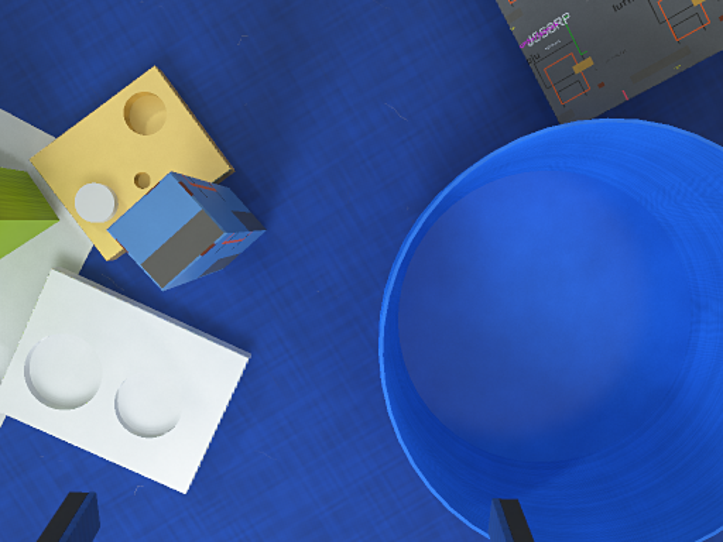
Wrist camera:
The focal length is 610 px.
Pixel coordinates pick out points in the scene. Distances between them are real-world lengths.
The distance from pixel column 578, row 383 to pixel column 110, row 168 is 0.310 m.
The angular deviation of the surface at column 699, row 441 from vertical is 10°.
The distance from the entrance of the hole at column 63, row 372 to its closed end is 0.006 m.
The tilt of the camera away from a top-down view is 5°.
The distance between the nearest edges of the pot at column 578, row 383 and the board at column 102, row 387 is 0.086 m.
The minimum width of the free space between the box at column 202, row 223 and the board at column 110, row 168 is 0.006 m.
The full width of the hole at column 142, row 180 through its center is 0.010 m.
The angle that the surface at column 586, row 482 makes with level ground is 76°.
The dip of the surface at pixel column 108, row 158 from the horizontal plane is 0°.
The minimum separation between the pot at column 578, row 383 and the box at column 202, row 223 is 0.073 m.
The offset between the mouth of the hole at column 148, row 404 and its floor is 0.005 m.
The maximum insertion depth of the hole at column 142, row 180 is 0.007 m.
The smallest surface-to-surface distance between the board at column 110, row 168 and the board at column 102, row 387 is 0.018 m.
